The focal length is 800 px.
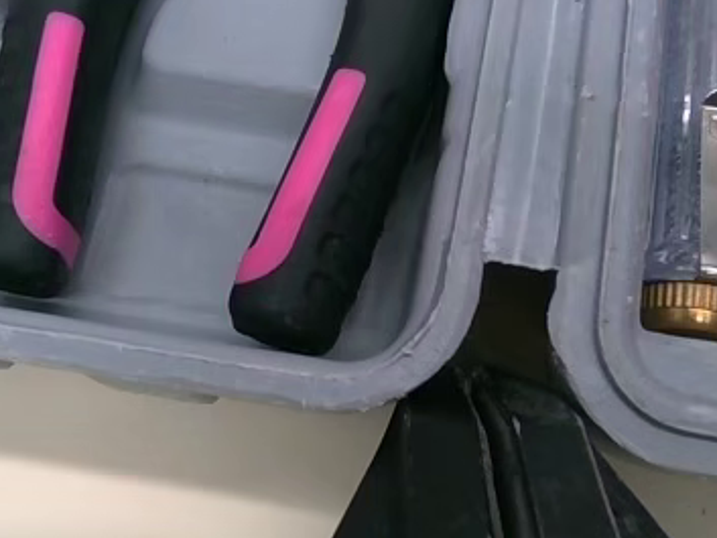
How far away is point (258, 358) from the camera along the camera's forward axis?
0.259 ft

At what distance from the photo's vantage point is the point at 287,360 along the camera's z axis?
0.258 ft

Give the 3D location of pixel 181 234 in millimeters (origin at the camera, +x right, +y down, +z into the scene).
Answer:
(-22, -4, 101)

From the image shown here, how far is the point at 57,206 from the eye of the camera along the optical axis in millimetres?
89

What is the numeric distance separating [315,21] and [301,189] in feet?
0.103

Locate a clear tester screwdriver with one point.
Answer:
[715, 90]

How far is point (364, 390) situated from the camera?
2.97 inches

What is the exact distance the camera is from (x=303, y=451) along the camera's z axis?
9.7cm

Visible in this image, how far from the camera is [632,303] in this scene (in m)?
0.079

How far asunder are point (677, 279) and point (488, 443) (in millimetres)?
28

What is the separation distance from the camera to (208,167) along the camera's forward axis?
104mm

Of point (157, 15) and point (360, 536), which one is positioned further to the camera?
point (157, 15)

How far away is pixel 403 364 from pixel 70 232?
41 millimetres

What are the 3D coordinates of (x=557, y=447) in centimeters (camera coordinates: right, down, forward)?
(1.9, 1.8, 7.6)

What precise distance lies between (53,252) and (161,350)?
0.019 meters

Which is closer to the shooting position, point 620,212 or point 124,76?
point 620,212

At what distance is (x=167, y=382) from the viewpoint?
78 millimetres

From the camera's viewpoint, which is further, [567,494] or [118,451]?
[118,451]
